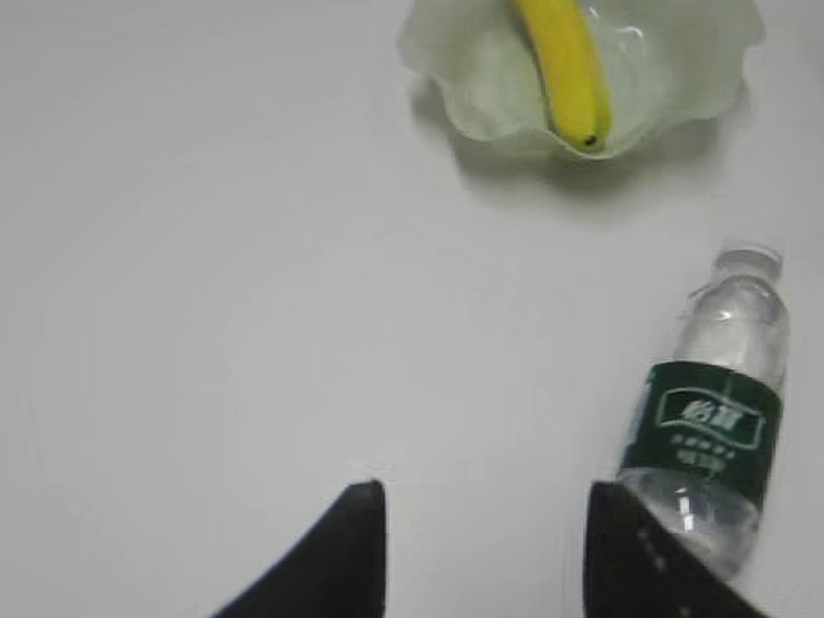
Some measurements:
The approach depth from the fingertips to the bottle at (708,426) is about 18.0 centimetres.
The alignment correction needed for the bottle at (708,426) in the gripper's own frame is 9.7 centimetres to the right and 7.2 centimetres down.
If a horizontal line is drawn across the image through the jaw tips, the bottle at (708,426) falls above it.
